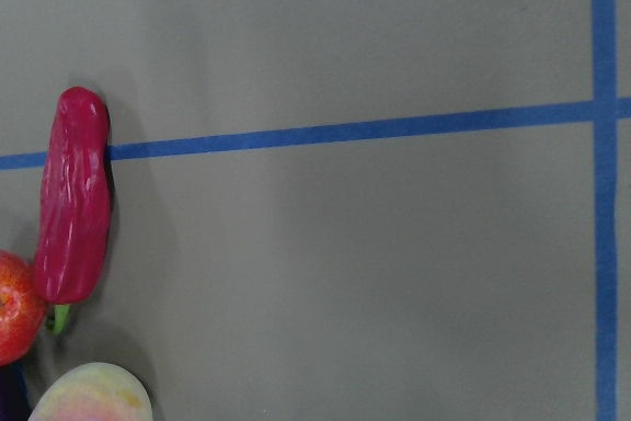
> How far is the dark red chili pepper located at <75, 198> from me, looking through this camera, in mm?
301
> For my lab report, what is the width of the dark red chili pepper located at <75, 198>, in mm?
41
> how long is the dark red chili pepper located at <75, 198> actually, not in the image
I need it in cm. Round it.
14
